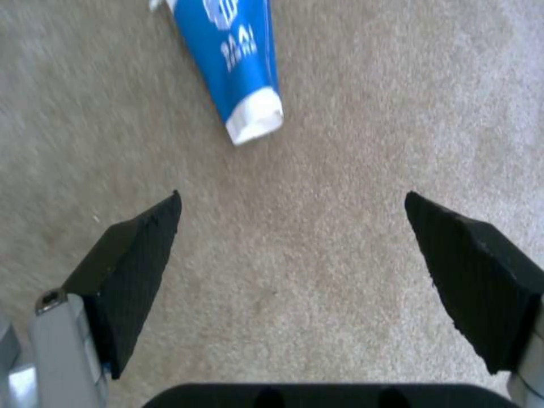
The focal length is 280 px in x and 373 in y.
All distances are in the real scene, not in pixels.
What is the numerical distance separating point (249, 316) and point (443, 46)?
36.2 cm

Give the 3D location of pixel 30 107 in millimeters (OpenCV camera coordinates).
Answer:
(-182, -54, 205)

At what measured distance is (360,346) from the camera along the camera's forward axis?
0.318 meters

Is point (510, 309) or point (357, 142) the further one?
point (357, 142)

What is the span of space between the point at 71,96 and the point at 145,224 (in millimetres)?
181

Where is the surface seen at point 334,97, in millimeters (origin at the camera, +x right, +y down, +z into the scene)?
(67, -88, 304)

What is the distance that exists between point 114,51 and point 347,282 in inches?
11.00

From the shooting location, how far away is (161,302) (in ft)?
0.761

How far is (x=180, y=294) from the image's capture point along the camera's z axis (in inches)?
9.40

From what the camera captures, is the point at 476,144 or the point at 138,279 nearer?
the point at 138,279

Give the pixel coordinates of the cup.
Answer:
[238, 62]

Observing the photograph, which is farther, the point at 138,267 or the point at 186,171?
the point at 186,171

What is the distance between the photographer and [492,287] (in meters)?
0.079

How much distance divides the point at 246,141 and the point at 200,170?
0.049m

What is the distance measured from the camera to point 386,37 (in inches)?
13.04

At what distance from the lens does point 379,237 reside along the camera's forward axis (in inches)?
12.90

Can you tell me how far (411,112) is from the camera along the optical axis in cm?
34.7

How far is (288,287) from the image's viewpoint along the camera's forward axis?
281 mm
